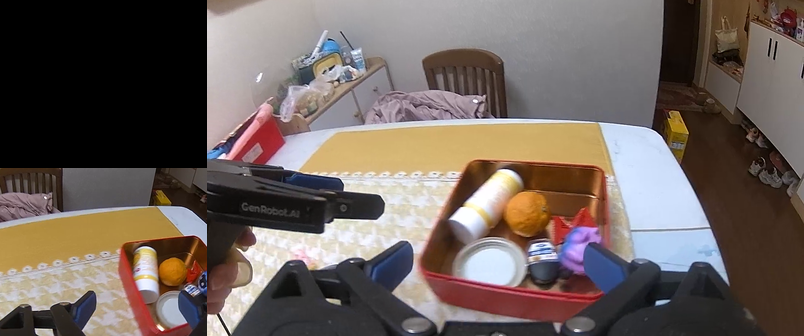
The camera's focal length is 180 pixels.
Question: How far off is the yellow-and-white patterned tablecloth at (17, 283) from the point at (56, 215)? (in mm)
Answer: around 241 mm

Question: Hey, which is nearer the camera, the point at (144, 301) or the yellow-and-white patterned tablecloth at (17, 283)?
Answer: the point at (144, 301)

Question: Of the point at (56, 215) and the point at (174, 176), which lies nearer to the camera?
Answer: the point at (56, 215)

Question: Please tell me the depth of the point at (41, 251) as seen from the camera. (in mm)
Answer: around 408 mm

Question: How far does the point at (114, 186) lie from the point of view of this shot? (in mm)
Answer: around 1236 mm

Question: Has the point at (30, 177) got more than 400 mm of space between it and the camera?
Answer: yes

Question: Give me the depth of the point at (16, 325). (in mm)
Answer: around 88 mm

